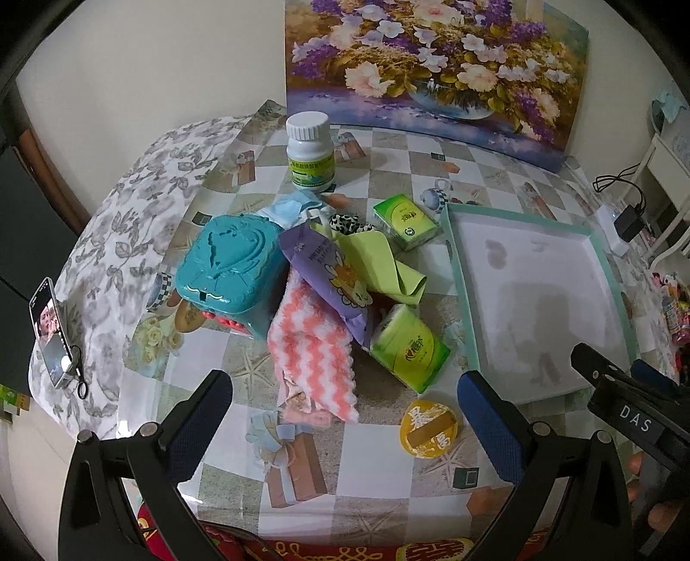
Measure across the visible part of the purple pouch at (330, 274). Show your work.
Physical size ≈ 8.8 cm
Edges: (290, 228), (371, 321)
Apparent size = sqrt((371 - 290)^2 + (321 - 228)^2) = 123 px
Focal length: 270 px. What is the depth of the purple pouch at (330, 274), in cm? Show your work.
Depth = focal length * physical size / apparent size = 270 * 8.8 / 123 = 19.3 cm
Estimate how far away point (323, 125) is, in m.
0.25
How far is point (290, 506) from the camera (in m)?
0.17
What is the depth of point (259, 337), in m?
0.23
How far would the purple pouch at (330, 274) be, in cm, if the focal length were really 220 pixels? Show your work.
Depth = focal length * physical size / apparent size = 220 * 8.8 / 123 = 15.7 cm
